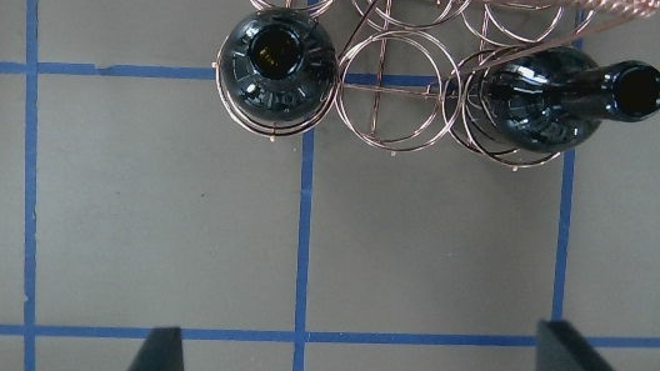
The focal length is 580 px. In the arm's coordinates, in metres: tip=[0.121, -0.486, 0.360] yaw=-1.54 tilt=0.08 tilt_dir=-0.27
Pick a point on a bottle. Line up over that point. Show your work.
Bottle: pixel (548, 100)
Going straight down, the gripper lands at: (318, 182)
Error right in the image ≈ 0.129 m
Error up in the image ≈ 0.068 m
Image right, in the arm's axes = (cos(yaw), sin(yaw)) = (cos(-1.54), sin(-1.54)) = (0.031, -1.000)
Image up, in the arm's axes = (-sin(yaw), cos(yaw)) = (1.000, 0.031)
Move = error right × image right + error up × image up = 0.129 × (0.031, -1.000) + 0.068 × (1.000, 0.031) = (0.072, -0.127) m
Goal = tip + move = (0.121, -0.486) + (0.072, -0.127) = (0.193, -0.613) m
Distance to move = √(0.072² + (-0.127)²) = 0.146 m
Already lined up (within 0.02 m)? 0.146 ≥ 0.02, so no
